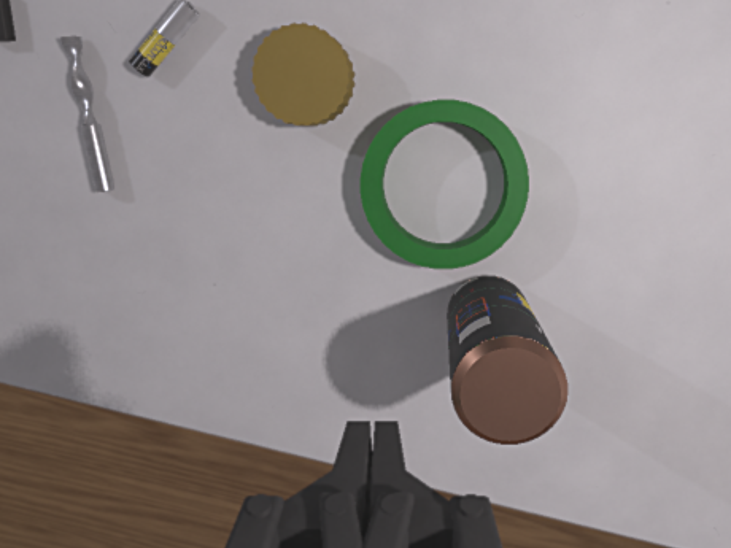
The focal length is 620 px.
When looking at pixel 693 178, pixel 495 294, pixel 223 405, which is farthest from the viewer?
pixel 223 405

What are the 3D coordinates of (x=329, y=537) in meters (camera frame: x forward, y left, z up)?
(0.114, 0.006, -0.048)

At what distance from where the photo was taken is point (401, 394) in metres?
0.423

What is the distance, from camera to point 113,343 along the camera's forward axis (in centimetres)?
43.9

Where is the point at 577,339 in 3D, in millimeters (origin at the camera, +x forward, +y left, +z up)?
(401, -141, -43)

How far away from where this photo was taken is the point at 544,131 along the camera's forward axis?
375 millimetres

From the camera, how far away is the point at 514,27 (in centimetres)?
36.5

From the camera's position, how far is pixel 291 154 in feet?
1.301

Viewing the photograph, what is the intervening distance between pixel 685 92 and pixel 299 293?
0.889 ft

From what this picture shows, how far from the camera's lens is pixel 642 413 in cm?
40.7

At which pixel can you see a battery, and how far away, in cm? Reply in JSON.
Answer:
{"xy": [164, 37], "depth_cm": 37.6}

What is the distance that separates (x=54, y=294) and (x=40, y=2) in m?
0.187

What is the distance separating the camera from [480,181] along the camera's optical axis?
0.386 metres

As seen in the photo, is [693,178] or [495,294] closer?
[495,294]

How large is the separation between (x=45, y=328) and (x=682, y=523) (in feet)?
1.526

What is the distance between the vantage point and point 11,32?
0.396 meters

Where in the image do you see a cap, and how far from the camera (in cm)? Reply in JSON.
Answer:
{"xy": [302, 75], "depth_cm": 36.0}

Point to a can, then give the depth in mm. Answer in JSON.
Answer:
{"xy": [501, 364], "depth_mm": 271}

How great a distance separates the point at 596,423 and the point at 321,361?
192 millimetres

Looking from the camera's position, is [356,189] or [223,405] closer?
[356,189]
